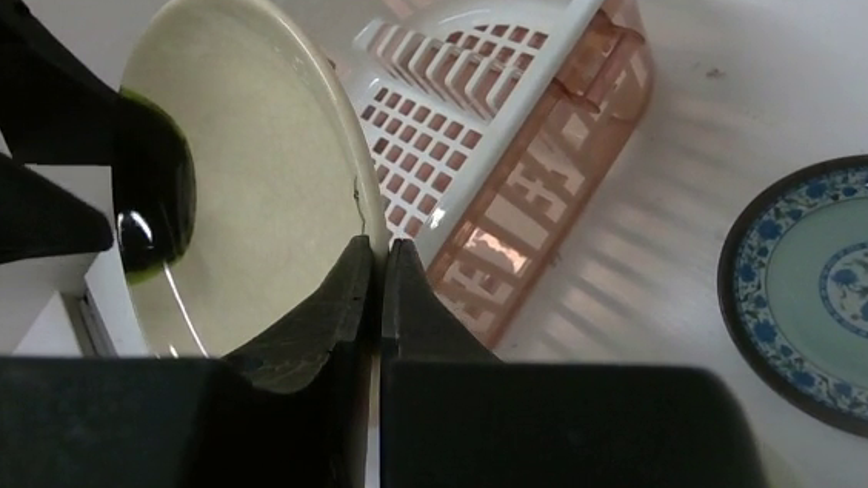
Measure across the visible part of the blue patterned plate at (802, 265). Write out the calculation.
True span ≈ 13.3 cm
Opposite edges: (802, 170), (802, 408)
Span in pixels = 408 - 170 = 238 px
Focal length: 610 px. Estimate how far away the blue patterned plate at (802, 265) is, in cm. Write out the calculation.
Distance from the camera = focal length × true span / span in pixels = 610 × 13.3 / 238 = 34.1 cm
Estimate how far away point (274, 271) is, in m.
0.19
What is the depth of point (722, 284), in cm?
35.4
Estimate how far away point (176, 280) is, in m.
0.22
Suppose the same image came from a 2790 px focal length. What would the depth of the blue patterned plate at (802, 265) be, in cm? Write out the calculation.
Distance from the camera = focal length × true span / span in pixels = 2790 × 13.3 / 238 = 155.9 cm
